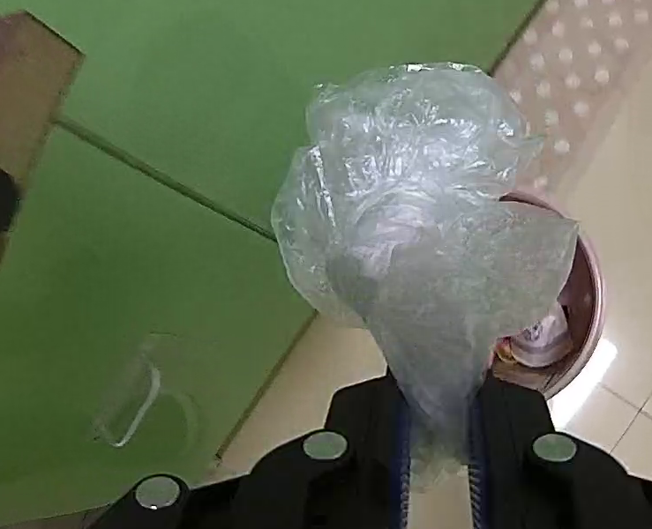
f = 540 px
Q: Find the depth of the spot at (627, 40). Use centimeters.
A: 72.4cm
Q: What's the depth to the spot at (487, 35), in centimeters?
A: 67.4cm
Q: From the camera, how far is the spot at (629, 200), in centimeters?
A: 68.9cm
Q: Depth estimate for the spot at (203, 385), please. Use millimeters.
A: 640mm
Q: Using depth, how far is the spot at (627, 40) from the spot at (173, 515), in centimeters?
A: 91.6cm
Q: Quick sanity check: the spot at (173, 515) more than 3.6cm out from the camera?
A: Yes
